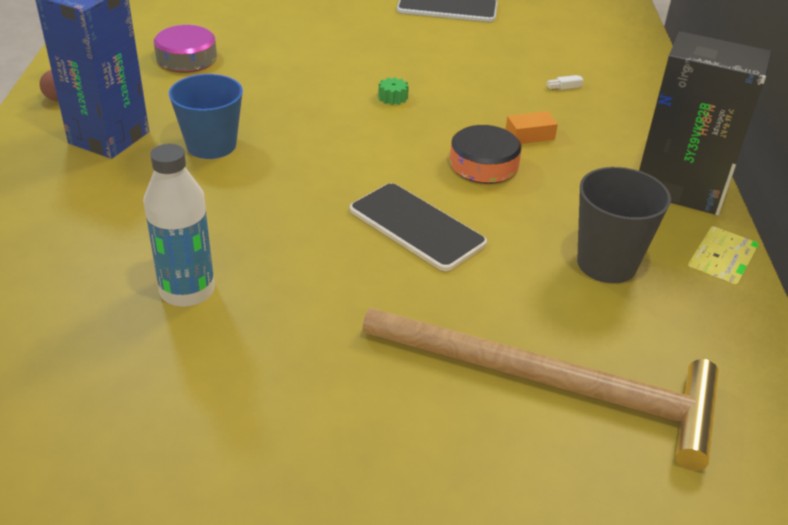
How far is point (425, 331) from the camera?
33.03 inches

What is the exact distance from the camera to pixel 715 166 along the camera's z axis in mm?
1005

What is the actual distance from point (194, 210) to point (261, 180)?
23.9 centimetres

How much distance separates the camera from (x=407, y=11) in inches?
55.73

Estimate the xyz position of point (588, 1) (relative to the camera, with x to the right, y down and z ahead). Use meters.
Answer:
(0.323, -0.433, 1.487)

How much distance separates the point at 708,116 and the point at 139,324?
0.635 meters

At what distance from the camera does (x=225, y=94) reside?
1101 millimetres

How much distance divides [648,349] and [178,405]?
1.457ft

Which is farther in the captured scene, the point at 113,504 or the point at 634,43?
the point at 634,43

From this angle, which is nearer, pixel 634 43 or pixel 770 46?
pixel 770 46

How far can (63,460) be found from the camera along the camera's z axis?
741 millimetres

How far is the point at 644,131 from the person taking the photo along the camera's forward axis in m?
1.177

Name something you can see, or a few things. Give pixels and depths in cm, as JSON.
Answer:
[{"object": "gear", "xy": [393, 91], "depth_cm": 118.9}, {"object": "bottle", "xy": [178, 230], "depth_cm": 82.7}]

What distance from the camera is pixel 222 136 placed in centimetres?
106.7

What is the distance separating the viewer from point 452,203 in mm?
1038

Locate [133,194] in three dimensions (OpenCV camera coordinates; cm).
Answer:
(-29.8, -7.7, 102.5)

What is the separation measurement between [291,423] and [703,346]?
405 millimetres

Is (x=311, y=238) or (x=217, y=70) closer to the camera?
(x=311, y=238)
